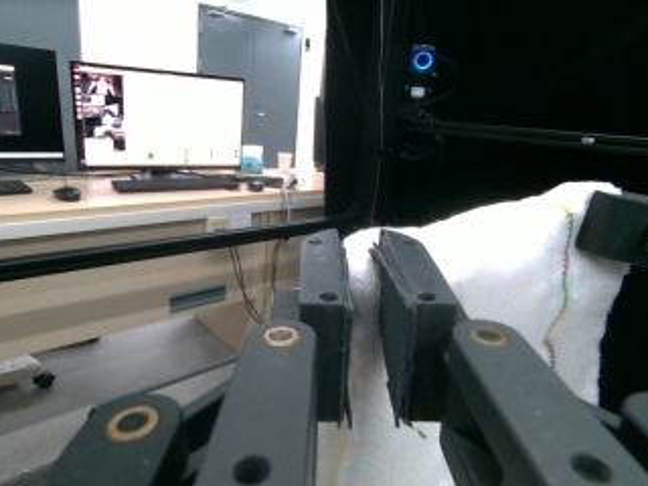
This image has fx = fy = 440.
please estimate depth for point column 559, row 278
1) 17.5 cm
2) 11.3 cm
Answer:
1
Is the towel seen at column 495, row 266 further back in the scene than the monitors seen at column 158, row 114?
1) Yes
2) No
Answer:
2
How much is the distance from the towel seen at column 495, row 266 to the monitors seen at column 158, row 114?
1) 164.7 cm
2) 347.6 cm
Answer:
1
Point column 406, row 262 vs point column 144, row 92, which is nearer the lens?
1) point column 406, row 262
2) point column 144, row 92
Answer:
1
